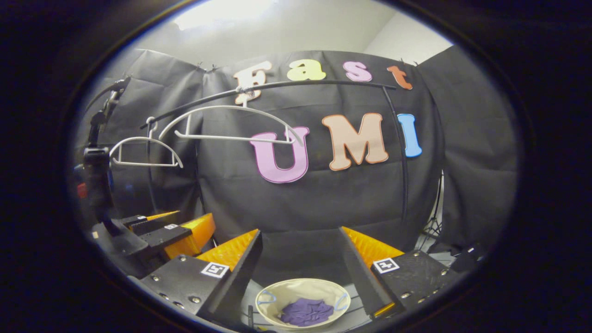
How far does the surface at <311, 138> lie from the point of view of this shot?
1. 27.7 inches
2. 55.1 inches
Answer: 1. 27.7 inches
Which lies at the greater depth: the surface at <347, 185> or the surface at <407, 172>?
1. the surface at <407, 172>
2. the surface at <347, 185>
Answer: 2. the surface at <347, 185>
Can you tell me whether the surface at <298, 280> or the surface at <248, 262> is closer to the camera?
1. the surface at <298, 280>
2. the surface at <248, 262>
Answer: 2. the surface at <248, 262>
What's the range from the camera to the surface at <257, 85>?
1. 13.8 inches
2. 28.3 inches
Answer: 1. 13.8 inches
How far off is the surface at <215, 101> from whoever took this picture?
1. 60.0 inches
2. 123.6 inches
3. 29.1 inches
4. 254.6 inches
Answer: 3. 29.1 inches
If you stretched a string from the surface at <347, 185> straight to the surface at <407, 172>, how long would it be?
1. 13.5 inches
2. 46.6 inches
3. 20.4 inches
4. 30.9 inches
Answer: 1. 13.5 inches
